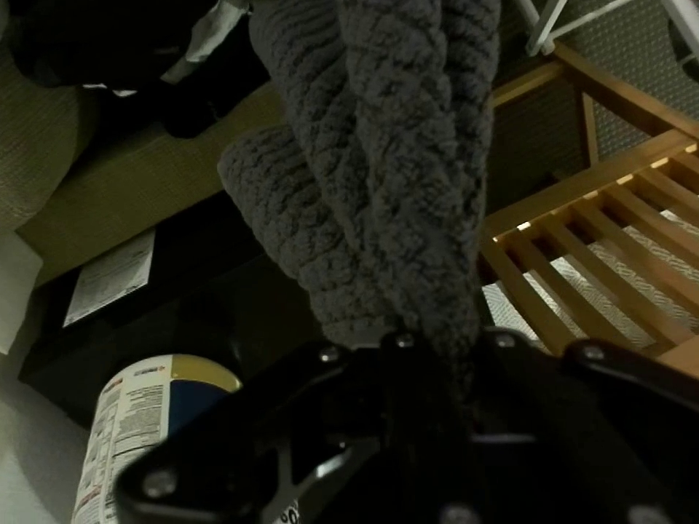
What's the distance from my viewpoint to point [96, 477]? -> 541 mm
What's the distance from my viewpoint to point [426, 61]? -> 133 mm
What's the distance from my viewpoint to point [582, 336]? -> 794 mm
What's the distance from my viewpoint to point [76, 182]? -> 695 mm
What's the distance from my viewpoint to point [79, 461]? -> 751 mm
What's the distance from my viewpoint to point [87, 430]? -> 788 mm
